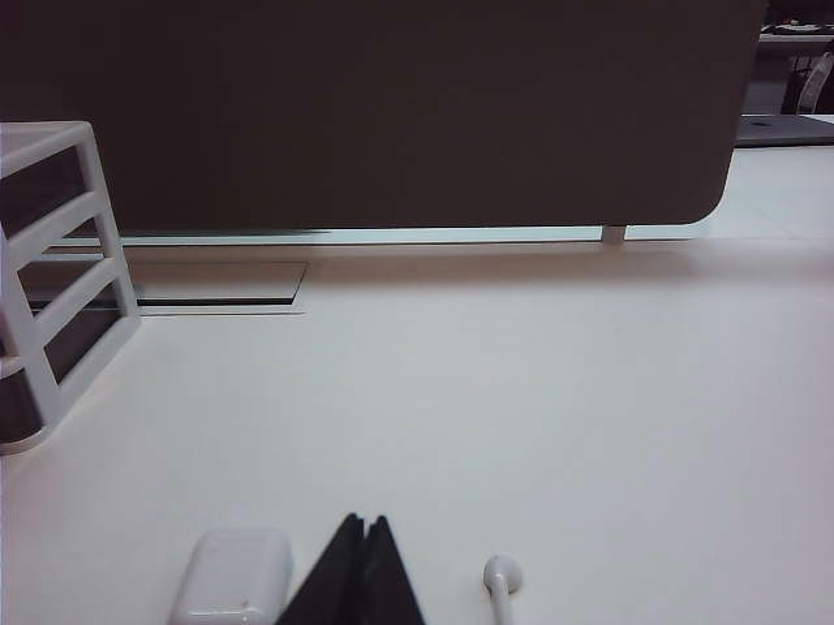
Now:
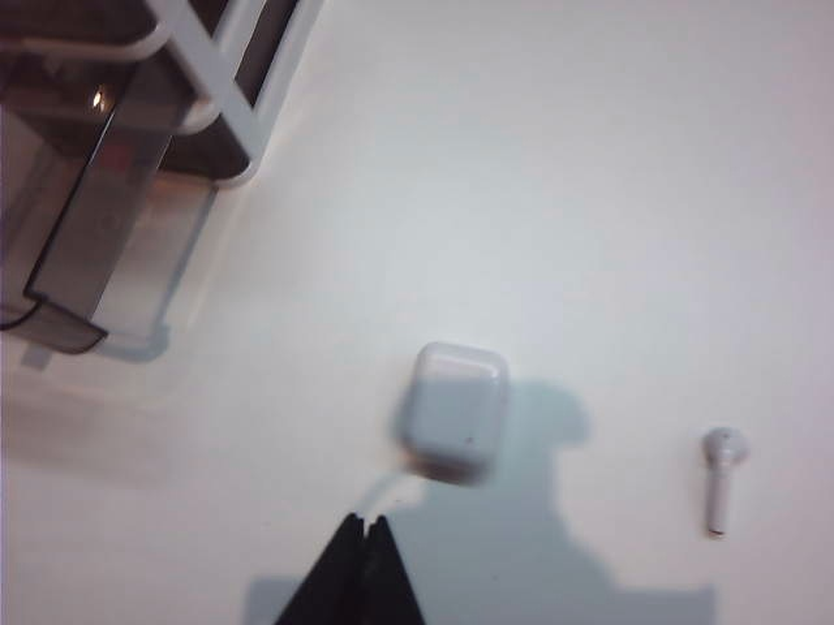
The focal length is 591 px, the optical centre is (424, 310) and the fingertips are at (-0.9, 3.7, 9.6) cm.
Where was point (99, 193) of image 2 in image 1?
out of view
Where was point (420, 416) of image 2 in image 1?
[191, 590]
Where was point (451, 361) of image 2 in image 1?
[228, 536]
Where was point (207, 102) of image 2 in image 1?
[13, 357]
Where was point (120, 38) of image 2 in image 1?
out of view
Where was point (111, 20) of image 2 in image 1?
out of view
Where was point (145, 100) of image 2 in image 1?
out of view
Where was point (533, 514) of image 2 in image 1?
out of view
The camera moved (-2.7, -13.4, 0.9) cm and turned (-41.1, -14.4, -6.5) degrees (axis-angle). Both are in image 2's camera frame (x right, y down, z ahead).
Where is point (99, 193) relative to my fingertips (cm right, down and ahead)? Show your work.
Same point in image 1: out of view, so can't triangulate
Depth by eye ≈ 25.2 cm
Right of the camera ≈ -13.7 cm
Down from the camera ≈ -5.0 cm
From the fingertips = (right, down, depth) - fingertips = (-13.7, -5.0, 25.2) - (-0.9, 3.7, 9.6) = (-12.8, -8.7, 15.6) cm
Would closing now pinch that exact spot? no
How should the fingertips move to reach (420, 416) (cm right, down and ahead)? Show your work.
Same point in image 1: (191, 590)
Lens distortion: small
Corrected for the turn = (191, 590) rotated by (41.1, 14.4, 6.5) degrees = (359, 122)
Shift in y = 122 - 416 = -294 px
Pixels from centre = 122 - 310 = -188 px
Depth = (focal length * move down - pixels from centre * move ahead) / shift = (591 * (-13.4) - (-188) * 0.9) / (-294) = (-7919.4 - (-169.2)) / (-294) = -7750.2 / (-294) = 26.4 cm
Right of the camera = (x - centre x) * depth / focal length = (420 - 424) * 26.4 / 591 = -0.2 cm
Down from the camera = (y - centre y) * depth / focal length = (416 - 310) * 26.4 / 591 = 4.7 cm
From the fingertips = (right, down, depth) - fingertips = (-0.2, 4.7, 26.4) - (-0.9, 3.7, 9.6) = (0.7, 1.0, 16.8) cm
Would closing now pinch that exact spot? no
